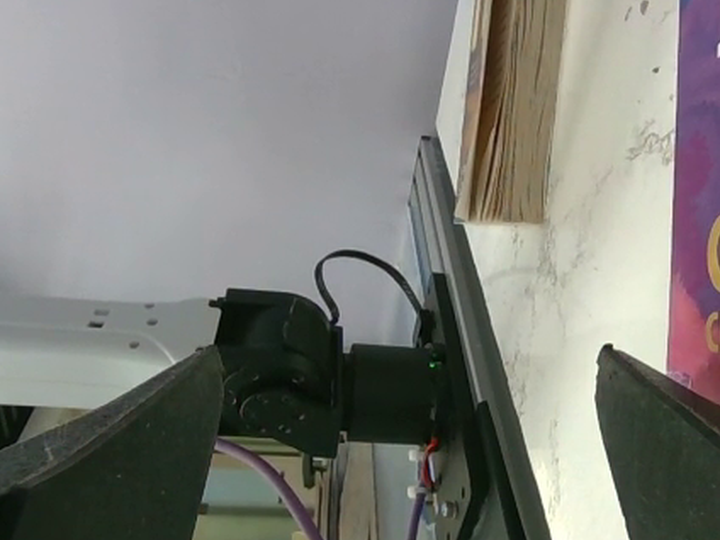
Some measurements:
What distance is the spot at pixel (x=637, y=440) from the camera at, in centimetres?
11.8cm.
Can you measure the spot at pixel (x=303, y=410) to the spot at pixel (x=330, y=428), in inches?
0.9in.
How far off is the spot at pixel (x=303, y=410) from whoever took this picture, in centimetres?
38.4cm.
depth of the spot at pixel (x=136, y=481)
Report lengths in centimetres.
10.6cm.
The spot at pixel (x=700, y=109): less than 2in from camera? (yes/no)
No.
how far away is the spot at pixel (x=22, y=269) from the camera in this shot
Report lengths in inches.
30.6in.
